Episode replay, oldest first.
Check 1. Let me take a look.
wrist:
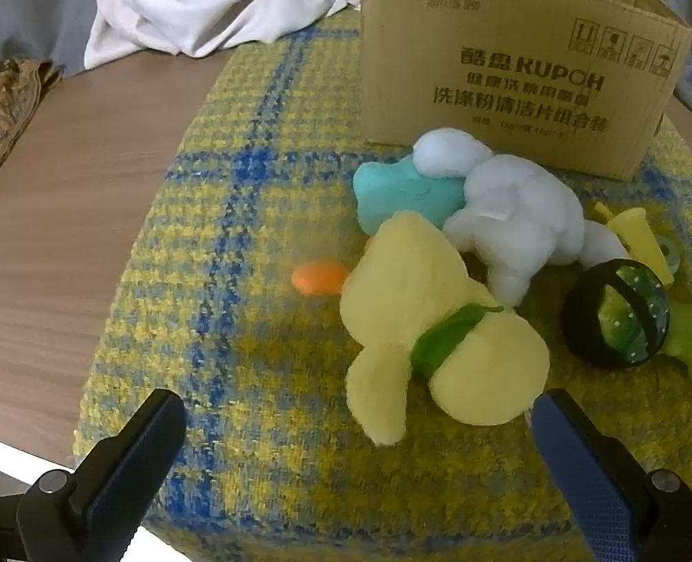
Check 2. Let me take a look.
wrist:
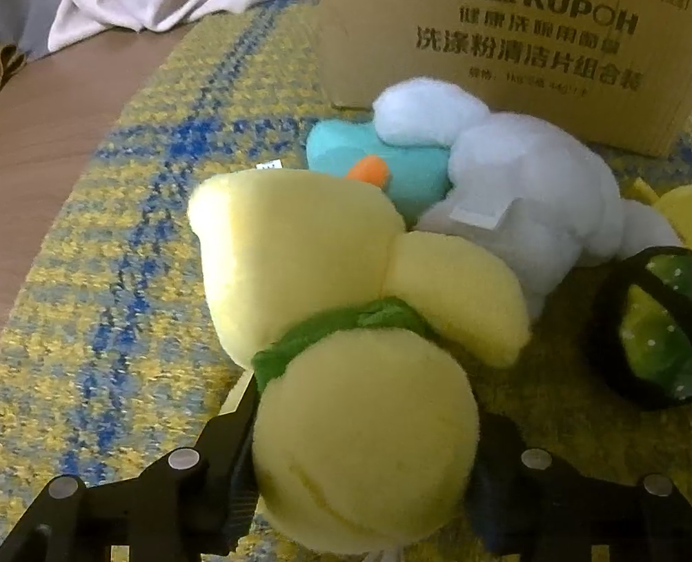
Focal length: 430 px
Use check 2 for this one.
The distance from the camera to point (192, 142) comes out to 9.7 inches.
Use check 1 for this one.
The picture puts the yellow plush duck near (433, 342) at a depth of 7.3 inches.
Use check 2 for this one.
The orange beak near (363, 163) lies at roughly 6.3 inches from the camera.
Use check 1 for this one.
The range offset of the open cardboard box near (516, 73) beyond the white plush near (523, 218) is 1.7 inches.
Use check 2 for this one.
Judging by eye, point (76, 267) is 7.7 inches from the camera.
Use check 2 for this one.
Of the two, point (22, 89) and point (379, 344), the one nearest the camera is point (379, 344).
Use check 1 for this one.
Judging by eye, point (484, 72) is 9.9 inches from the camera.
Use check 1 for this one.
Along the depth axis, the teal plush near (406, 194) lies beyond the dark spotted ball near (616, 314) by 3.3 inches.
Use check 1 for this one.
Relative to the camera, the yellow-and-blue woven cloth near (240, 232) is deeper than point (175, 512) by 4.0 inches.
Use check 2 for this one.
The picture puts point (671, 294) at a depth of 4.3 inches.
